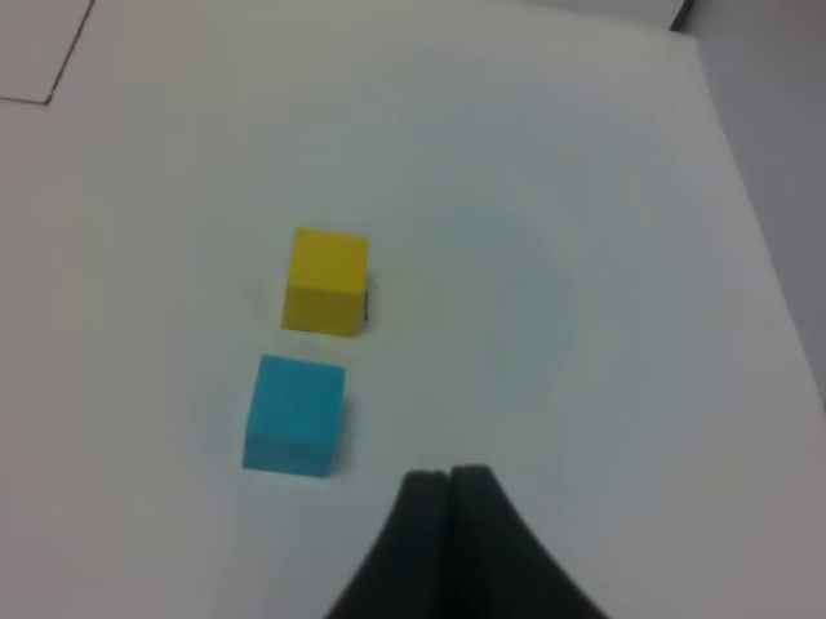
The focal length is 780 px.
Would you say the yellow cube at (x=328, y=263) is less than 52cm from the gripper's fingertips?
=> Yes
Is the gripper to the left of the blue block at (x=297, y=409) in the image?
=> No
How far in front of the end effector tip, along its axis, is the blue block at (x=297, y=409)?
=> 21.1cm
